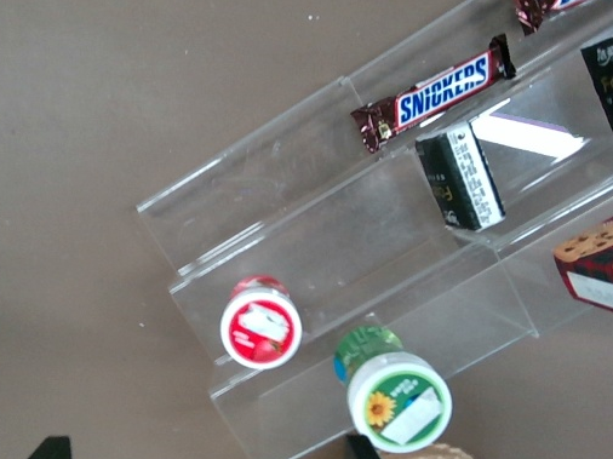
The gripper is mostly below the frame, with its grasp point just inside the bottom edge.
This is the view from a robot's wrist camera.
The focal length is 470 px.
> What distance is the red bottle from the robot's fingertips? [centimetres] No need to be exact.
16 centimeters
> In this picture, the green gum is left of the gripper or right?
right
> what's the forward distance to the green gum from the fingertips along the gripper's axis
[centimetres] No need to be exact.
10 centimeters
